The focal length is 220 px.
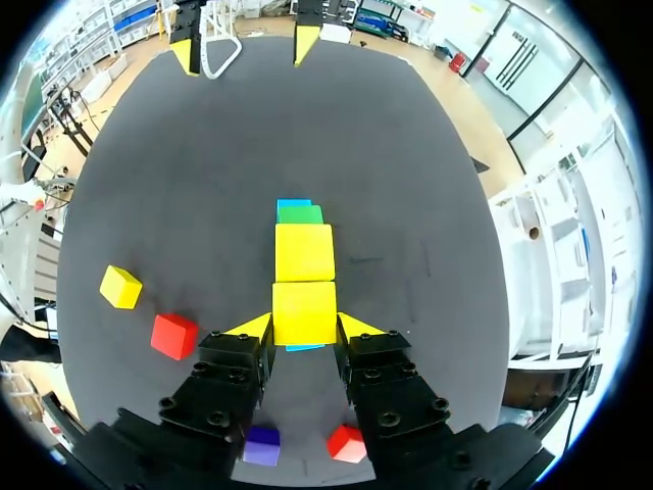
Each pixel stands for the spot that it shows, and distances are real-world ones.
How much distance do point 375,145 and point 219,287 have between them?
0.806 ft

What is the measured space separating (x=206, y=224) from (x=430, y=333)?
0.25 meters

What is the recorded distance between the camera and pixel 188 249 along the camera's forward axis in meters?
0.18

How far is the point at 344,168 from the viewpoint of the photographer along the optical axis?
0.23m

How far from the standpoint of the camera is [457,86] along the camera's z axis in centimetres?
210.2

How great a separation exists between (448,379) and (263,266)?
244 mm

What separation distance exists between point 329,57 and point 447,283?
463 mm

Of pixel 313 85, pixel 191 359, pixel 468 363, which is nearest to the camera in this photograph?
pixel 191 359

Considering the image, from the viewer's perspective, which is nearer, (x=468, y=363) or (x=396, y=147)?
(x=468, y=363)

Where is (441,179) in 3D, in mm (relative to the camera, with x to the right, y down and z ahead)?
(179, -82, 255)

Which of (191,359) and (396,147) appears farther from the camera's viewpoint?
(396,147)

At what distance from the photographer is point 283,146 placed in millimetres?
231

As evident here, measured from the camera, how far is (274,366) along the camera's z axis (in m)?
0.16

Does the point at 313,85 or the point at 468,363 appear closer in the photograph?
the point at 468,363

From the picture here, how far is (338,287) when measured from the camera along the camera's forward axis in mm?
191

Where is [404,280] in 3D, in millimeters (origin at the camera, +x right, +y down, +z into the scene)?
(92, 42, 202)

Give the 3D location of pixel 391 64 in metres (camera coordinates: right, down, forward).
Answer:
(0.191, -0.424, 0.374)

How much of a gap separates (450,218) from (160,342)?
33.5 centimetres

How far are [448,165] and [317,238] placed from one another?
0.28 m

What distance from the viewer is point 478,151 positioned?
1.60 meters

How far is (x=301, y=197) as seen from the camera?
0.21 m

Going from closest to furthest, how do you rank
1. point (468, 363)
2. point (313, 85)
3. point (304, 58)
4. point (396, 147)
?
point (468, 363)
point (396, 147)
point (313, 85)
point (304, 58)

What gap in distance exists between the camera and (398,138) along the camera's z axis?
27.0 centimetres
